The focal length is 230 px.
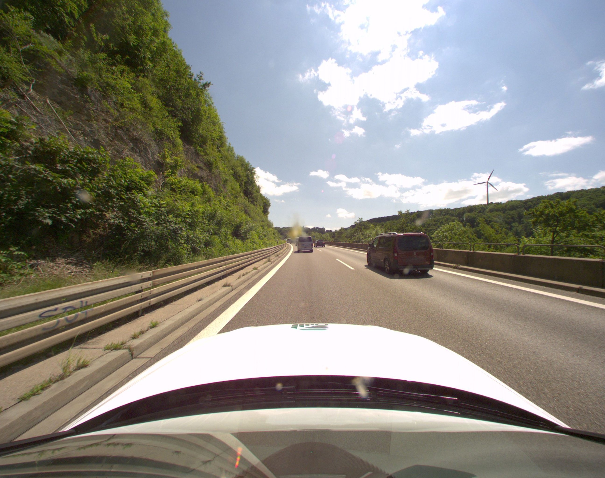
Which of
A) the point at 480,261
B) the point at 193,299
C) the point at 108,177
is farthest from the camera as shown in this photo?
the point at 480,261

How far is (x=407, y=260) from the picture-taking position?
8719 mm

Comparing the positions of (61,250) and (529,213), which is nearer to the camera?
(61,250)

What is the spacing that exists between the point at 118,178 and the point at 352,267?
10.5 meters

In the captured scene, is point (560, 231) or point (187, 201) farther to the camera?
point (560, 231)

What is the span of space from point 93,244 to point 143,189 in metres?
2.84

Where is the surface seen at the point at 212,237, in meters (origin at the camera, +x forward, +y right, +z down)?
(11.60, -4.80, -0.02)

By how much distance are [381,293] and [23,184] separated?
1038cm

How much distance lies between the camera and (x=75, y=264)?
6524 mm

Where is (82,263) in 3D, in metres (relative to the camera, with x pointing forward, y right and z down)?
(6.73, -6.67, 0.75)

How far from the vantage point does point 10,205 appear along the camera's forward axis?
5.61 metres

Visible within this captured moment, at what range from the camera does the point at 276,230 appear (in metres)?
64.6

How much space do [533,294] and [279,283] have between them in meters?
7.22

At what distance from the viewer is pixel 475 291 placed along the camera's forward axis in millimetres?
6356

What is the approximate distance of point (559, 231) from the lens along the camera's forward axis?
630 inches

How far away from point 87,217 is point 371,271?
34.4 feet

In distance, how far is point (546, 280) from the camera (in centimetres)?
697

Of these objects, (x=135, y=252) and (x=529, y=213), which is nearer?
(x=135, y=252)

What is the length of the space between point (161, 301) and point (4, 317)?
2.48m

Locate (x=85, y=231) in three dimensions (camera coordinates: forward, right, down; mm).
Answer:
(7297, -7149, -181)

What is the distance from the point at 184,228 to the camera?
9811mm

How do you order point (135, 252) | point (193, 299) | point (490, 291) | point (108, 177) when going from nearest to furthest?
1. point (193, 299)
2. point (490, 291)
3. point (135, 252)
4. point (108, 177)

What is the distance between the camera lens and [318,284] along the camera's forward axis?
763 cm
